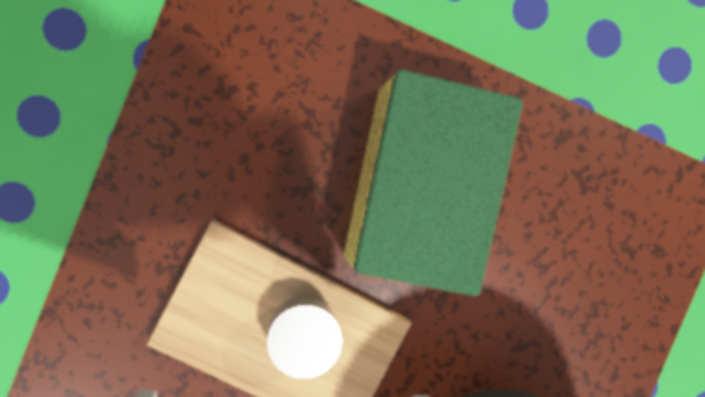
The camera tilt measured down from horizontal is 81°.
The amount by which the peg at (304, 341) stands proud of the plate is 17 mm.
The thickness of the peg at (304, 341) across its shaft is 34 mm.
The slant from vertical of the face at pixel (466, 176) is 90°.
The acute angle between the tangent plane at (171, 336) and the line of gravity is 90°.
